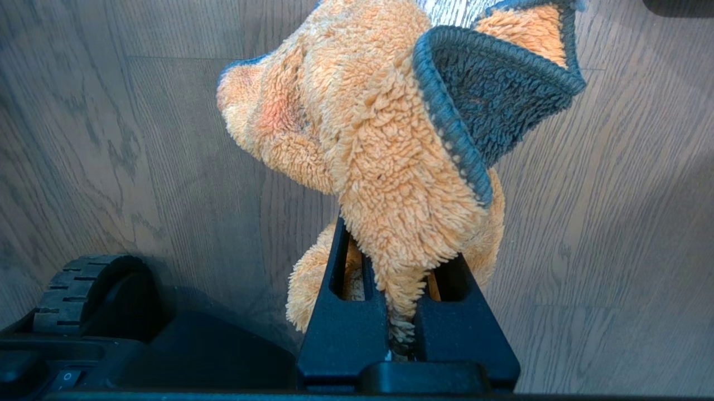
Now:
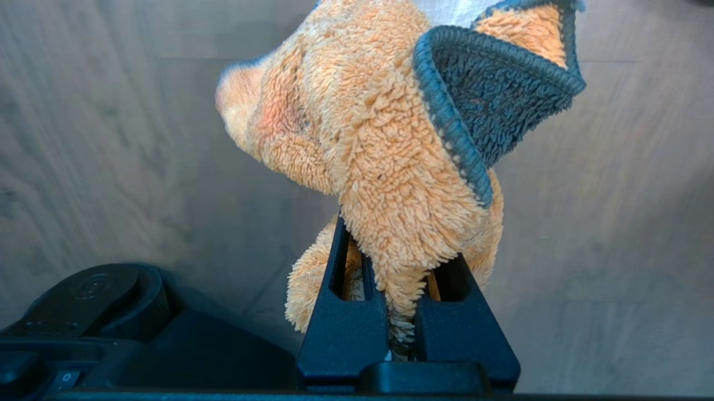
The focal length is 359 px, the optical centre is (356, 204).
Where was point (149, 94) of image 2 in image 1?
[118, 91]
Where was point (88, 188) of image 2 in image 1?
[59, 183]
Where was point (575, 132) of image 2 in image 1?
[543, 138]
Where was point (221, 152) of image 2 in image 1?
[191, 150]
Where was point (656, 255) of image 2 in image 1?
[623, 261]
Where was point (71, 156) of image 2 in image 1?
[40, 150]
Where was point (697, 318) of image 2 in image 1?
[664, 323]
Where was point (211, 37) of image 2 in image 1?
[179, 34]
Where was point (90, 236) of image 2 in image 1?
[61, 231]
